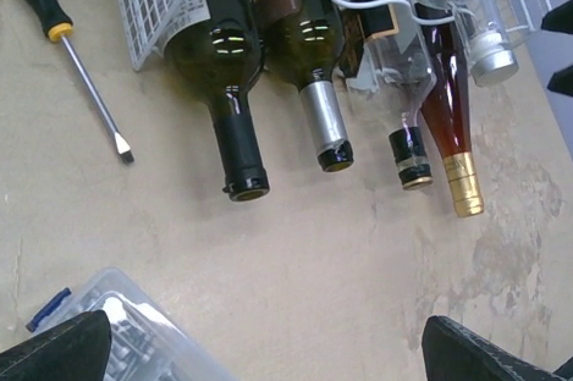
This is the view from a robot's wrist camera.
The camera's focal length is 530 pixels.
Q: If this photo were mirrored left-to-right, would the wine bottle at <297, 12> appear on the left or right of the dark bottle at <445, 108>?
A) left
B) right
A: B
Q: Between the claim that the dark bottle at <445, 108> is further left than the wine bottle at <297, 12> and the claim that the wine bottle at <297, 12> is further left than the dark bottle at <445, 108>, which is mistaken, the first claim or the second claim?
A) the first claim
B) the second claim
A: A
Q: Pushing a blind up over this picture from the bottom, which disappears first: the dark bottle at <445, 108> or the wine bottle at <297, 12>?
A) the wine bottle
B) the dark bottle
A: B
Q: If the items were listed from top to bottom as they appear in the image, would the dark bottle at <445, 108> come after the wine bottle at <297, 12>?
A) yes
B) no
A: A
